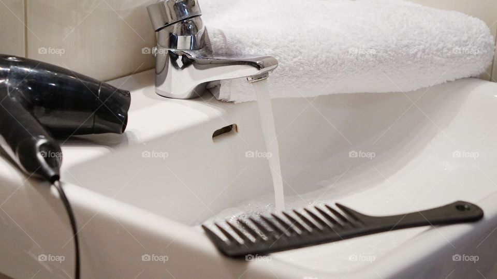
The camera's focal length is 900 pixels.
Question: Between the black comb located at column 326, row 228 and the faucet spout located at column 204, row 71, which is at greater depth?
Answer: The faucet spout

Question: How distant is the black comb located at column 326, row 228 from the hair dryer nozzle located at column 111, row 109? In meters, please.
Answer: 0.242 meters

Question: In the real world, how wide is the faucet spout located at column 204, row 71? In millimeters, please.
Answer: 46 millimeters

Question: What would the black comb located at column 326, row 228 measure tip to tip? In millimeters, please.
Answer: 226 millimeters

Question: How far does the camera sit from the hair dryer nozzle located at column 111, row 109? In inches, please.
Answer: 33.4 inches

